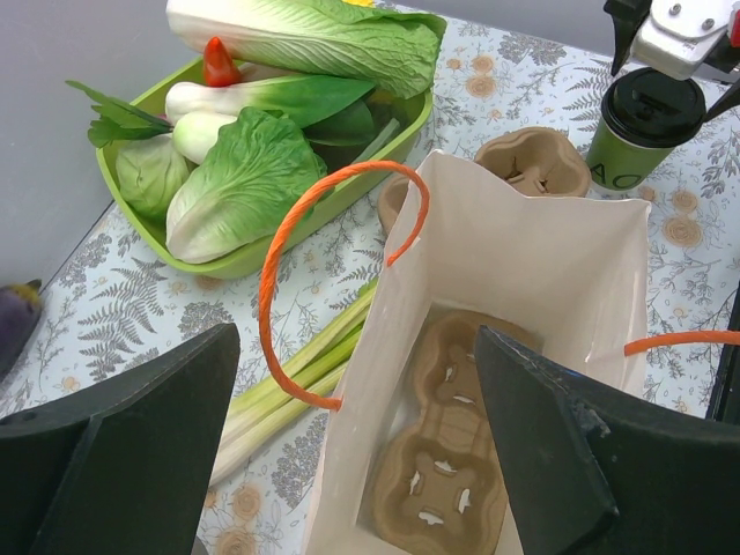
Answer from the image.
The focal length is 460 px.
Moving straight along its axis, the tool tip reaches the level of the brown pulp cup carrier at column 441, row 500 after 0.028 metres.
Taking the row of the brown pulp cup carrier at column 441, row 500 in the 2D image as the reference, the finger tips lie above it.
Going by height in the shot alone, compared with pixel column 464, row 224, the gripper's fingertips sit lower.
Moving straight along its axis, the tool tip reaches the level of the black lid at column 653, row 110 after 0.309 metres.
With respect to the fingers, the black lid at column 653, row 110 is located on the right.
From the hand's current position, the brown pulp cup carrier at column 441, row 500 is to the right.
